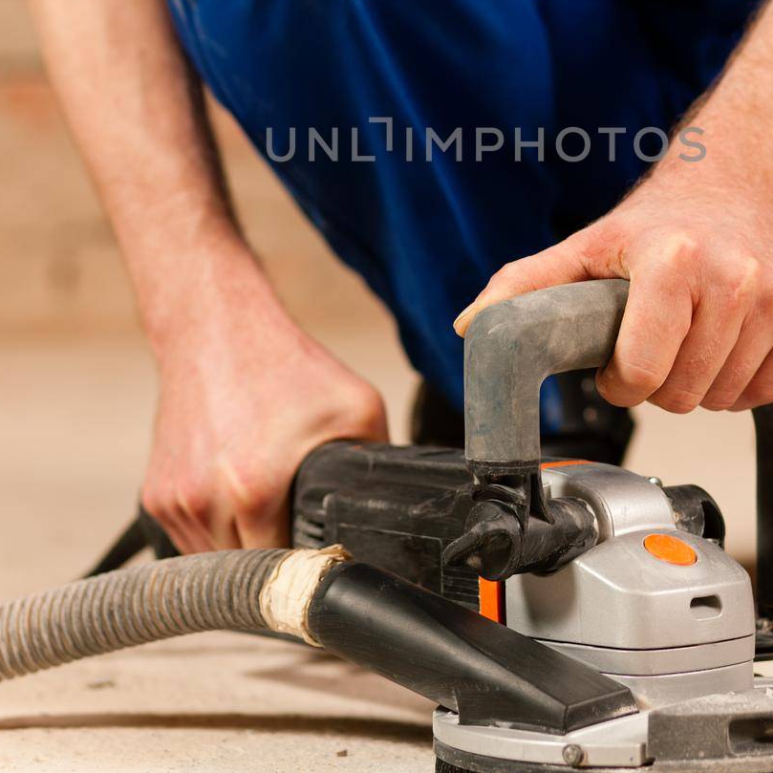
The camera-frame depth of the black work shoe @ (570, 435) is 130 centimetres.
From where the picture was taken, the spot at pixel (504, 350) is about 90 centimetres away.
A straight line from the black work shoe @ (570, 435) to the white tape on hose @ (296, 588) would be 34 centimetres long.
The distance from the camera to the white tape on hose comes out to 98 centimetres.
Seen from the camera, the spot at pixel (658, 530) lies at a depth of 95 centimetres.
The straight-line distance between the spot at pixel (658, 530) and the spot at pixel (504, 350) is 10 centimetres.
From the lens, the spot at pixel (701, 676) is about 93 centimetres away.
